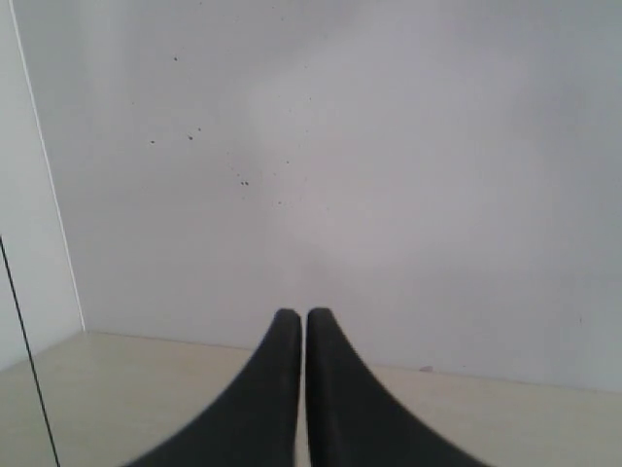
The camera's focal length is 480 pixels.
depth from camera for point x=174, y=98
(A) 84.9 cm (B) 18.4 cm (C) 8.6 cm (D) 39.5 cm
(A) 84.9 cm
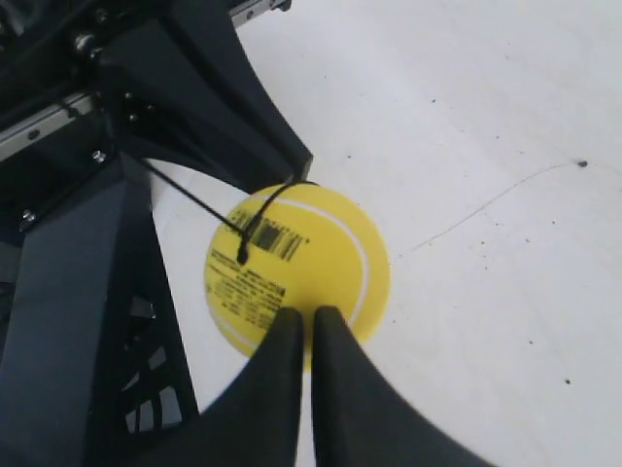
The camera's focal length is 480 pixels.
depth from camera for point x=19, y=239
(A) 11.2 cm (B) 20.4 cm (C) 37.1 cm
(C) 37.1 cm
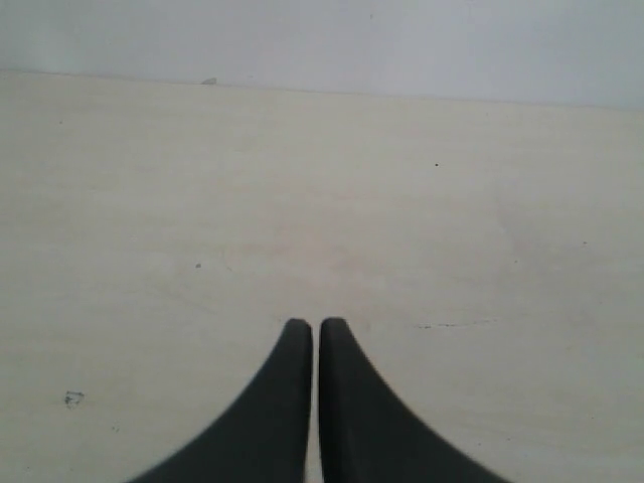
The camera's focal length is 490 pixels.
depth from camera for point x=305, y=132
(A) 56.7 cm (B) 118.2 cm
(A) 56.7 cm
